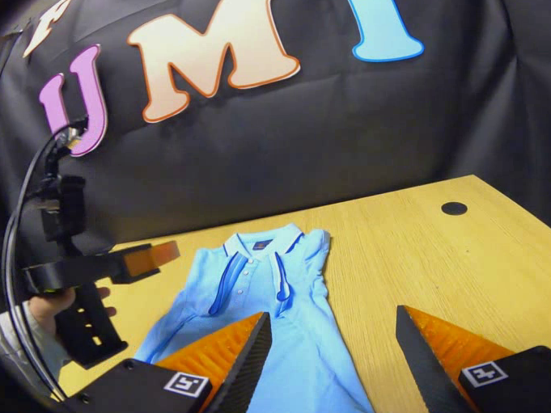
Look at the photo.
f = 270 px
(1) Could you estimate how far pixel column 320, row 261 is from the camera?
Solution: about 0.403 metres
(2) What is the distance between the camera and pixel column 318, row 208?
Solution: about 0.594 metres
(3) If I drew a straight line from pixel column 339, row 352 to pixel column 318, row 208, how long would it be?
Solution: about 0.400 metres
